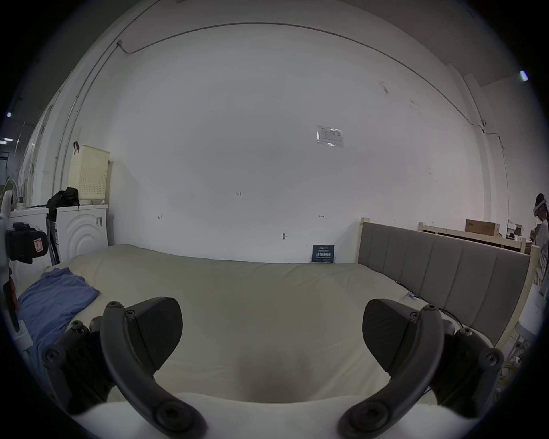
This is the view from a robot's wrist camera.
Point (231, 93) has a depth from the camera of 40.4 inches.
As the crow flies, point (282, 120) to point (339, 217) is 33.7 inches.
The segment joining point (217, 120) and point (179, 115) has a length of 14.1 inches.
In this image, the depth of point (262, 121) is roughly 42.3 inches.
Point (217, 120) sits 41.1 inches from the camera.
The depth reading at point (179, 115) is 39.7 inches.
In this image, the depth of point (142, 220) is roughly 41.8 inches.
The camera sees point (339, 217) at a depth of 46.1 inches.
